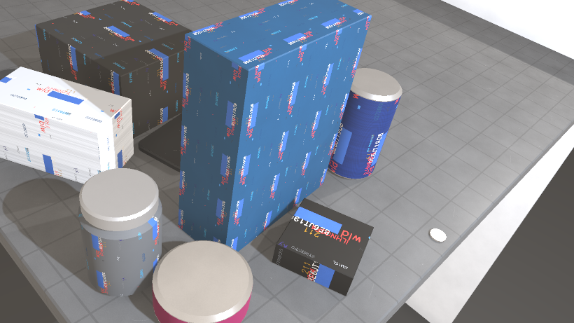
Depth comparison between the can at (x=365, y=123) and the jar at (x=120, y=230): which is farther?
the can
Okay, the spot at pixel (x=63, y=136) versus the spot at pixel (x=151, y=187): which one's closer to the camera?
the spot at pixel (x=151, y=187)
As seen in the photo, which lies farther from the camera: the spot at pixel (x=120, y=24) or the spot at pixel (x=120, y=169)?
the spot at pixel (x=120, y=24)
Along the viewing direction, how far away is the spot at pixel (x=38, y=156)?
509 mm
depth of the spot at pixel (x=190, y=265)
419 mm
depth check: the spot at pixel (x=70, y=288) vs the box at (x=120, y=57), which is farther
the box at (x=120, y=57)
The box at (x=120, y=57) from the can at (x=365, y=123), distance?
286 mm
